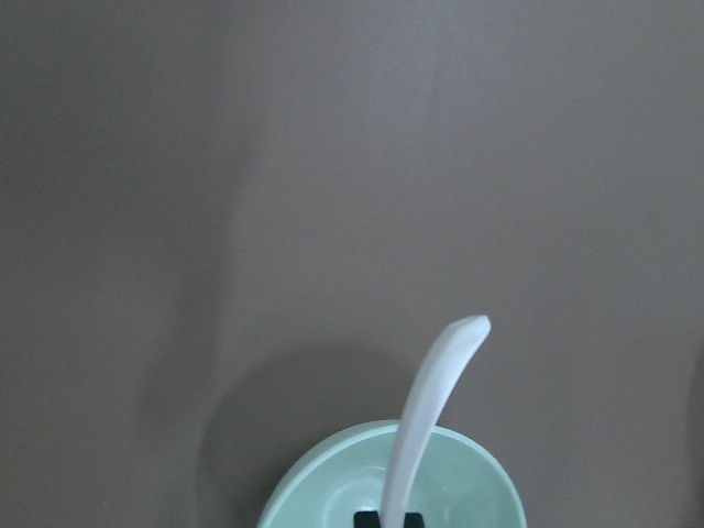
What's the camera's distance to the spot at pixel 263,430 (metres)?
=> 0.265
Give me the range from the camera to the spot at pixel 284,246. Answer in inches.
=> 10.6
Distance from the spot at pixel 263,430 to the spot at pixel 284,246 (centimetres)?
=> 9.6
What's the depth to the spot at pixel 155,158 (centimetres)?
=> 25.3
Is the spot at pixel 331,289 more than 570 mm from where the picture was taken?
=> No
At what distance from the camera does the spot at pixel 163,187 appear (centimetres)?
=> 25.4
